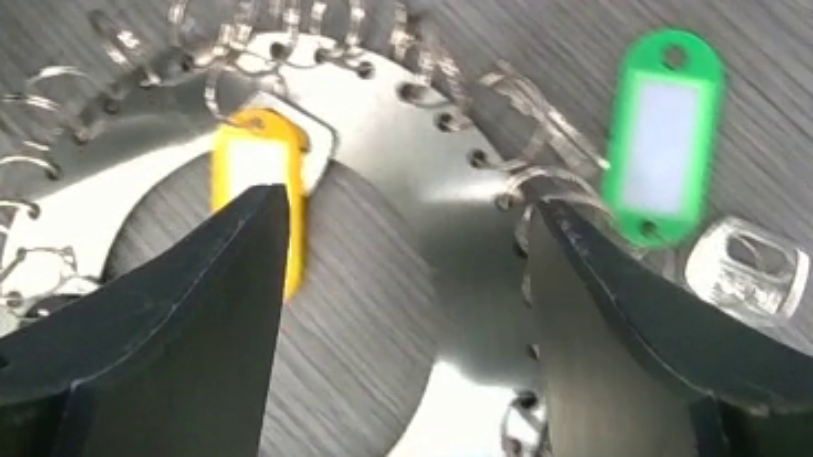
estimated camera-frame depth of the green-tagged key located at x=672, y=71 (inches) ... 7.5
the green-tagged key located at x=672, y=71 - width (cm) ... 2.1
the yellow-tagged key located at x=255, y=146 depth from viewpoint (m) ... 0.202
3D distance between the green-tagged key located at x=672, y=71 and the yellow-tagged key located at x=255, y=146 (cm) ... 9.6
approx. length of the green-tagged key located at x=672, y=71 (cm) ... 4.8
